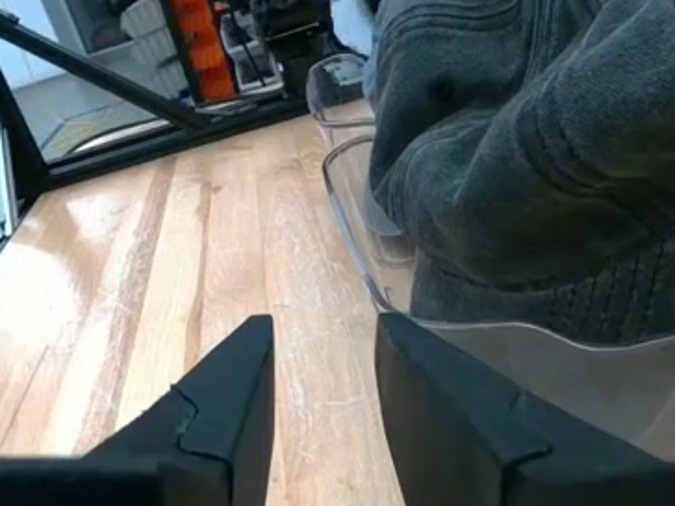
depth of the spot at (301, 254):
448 mm
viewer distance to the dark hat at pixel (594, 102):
157 mm
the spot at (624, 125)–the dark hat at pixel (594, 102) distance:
9 mm
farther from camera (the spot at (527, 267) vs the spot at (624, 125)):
the spot at (527, 267)
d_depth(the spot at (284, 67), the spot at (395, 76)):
459 mm
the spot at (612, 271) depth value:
189 mm
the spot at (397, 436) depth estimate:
95 mm
